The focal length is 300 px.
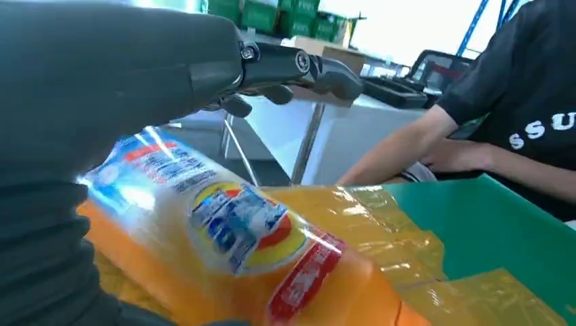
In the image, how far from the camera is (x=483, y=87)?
571 millimetres

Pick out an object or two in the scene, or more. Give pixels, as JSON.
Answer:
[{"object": "sheet", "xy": [380, 210]}]

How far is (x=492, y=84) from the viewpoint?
567mm
